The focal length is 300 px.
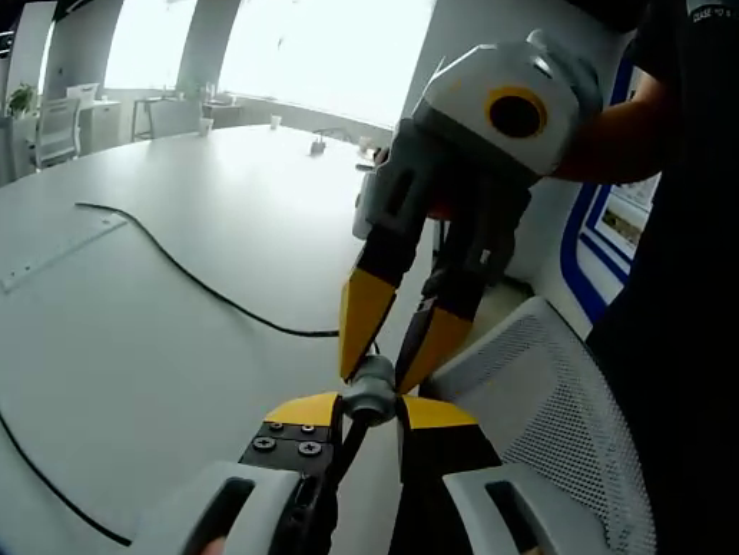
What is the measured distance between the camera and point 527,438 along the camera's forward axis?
21.8cm

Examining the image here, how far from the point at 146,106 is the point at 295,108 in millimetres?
1761

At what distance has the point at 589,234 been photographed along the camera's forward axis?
158.7 centimetres

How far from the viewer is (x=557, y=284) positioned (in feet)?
6.238

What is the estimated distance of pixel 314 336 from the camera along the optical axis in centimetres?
37.0

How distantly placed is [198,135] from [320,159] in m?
0.621

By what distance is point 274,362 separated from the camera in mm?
317

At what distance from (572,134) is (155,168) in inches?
38.32

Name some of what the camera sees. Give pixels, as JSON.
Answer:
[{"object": "cable gland", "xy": [370, 393]}]

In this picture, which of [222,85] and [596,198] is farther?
[222,85]

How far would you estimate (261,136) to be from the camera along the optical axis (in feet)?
4.591

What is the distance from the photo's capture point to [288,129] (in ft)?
5.836

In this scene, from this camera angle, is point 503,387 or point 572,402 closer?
point 572,402

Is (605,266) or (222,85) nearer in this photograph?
(605,266)

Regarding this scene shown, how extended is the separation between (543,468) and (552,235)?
7.717ft

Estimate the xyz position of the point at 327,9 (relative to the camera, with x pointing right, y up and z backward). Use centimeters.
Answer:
(-37.1, 231.8, -185.1)

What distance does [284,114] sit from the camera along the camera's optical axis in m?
2.330

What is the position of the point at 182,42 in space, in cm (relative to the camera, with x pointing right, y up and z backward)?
(-213.4, 261.3, -214.5)
